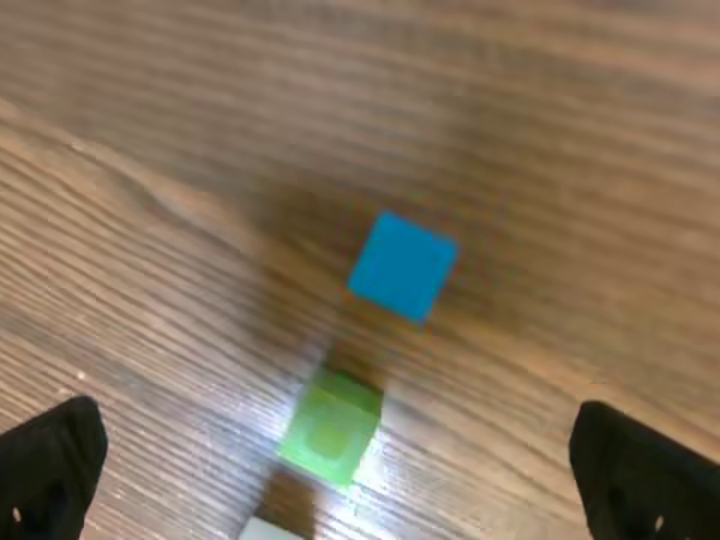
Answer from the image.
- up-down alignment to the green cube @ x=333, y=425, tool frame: down by 4cm
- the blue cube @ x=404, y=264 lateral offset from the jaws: right by 2cm
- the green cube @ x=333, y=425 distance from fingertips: 6cm
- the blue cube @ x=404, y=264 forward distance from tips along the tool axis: 6cm
